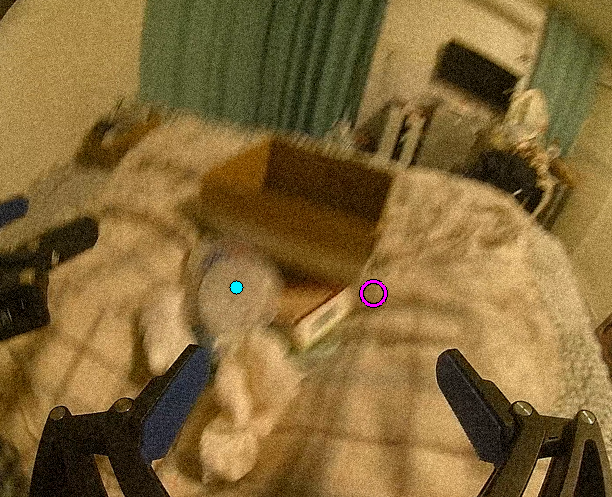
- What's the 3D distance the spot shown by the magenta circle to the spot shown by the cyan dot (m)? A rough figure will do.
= 0.14
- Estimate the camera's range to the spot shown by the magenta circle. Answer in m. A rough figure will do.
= 0.27
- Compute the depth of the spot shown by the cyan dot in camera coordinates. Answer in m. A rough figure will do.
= 0.19
